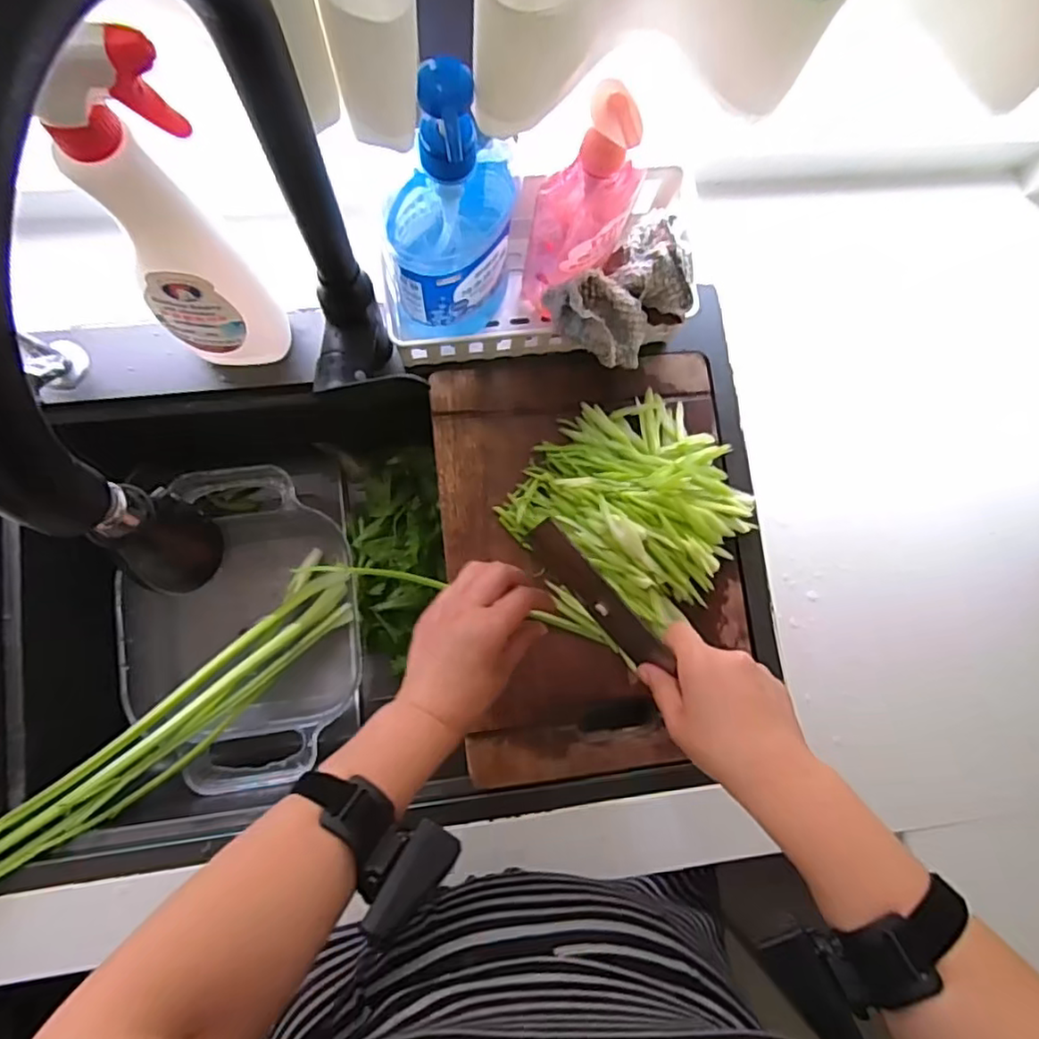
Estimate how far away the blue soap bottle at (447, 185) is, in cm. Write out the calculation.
Edges: (459, 60), (427, 338)
Actual span ≈ 20.5 cm
Apparent span = √((459 − 427)² + (338 − 60)²) = 280 px
Focal length ≈ 640 px
Distance from the camera = focal length × actual span ÷ apparent span = 640 × 20.5 ÷ 280 = 46.9 cm
